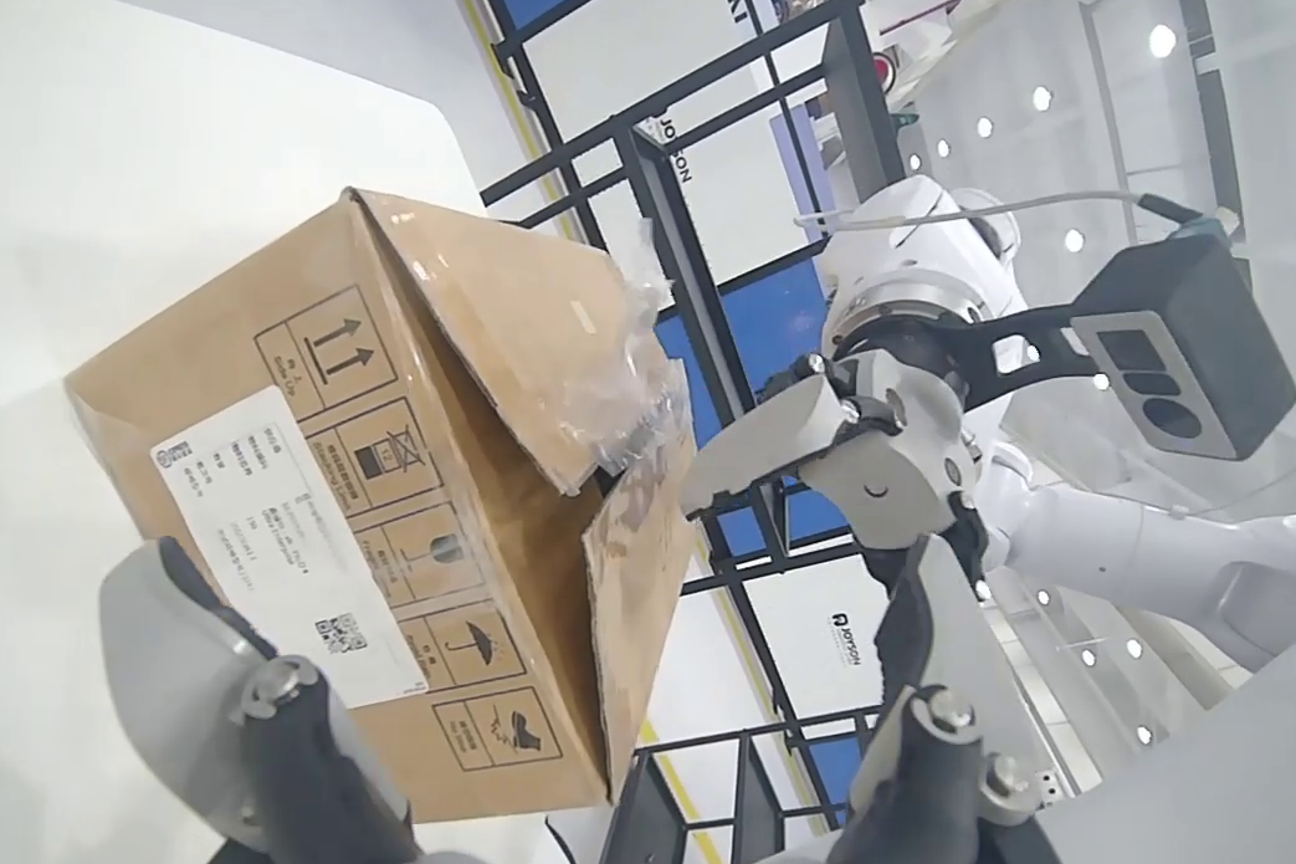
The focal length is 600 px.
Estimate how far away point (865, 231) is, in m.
0.303
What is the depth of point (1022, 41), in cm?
409.6
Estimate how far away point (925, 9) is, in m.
3.976
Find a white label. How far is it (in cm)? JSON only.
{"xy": [256, 504], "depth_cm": 21.8}
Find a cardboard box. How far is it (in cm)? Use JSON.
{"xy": [362, 417], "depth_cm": 19.6}
